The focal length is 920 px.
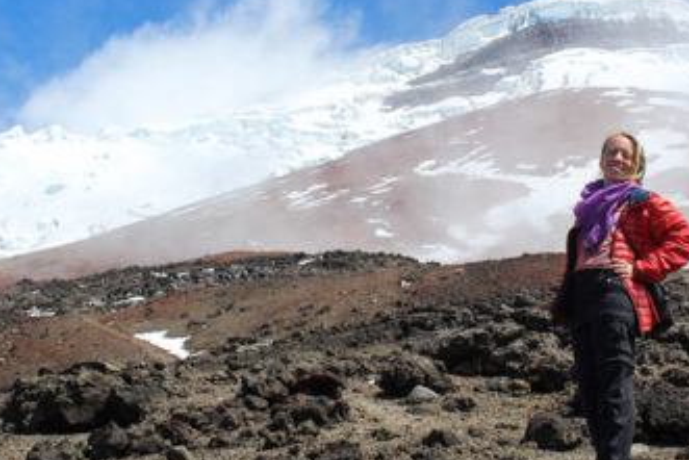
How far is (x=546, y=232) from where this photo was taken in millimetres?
45603

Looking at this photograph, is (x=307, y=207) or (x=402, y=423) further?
(x=307, y=207)

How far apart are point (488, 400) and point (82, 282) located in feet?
115

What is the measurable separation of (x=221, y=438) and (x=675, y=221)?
4198mm

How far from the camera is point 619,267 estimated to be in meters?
5.16

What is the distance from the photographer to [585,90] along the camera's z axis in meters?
71.0

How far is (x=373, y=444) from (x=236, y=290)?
18.5m

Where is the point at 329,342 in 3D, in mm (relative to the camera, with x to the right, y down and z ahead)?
(-235, 1823, 15027)

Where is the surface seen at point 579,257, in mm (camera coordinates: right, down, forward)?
(1382, 159, 5423)

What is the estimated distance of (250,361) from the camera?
528 inches

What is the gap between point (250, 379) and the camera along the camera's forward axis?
30.7ft

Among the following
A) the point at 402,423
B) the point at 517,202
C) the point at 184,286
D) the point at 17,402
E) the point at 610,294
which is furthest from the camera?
the point at 517,202

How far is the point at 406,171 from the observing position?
2428 inches

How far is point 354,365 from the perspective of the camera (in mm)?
10681

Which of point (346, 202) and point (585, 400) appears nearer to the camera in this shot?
point (585, 400)

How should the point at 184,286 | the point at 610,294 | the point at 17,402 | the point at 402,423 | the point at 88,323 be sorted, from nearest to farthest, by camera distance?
the point at 610,294 → the point at 402,423 → the point at 17,402 → the point at 88,323 → the point at 184,286

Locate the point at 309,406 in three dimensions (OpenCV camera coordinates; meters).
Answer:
(-0.30, 1.52, 7.98)

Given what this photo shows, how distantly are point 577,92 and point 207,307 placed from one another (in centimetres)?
5318

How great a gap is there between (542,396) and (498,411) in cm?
58

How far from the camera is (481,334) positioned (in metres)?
10.4

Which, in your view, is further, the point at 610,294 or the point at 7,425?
the point at 7,425

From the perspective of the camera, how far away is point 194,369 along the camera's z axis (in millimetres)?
12859

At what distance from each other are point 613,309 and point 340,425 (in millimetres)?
3400
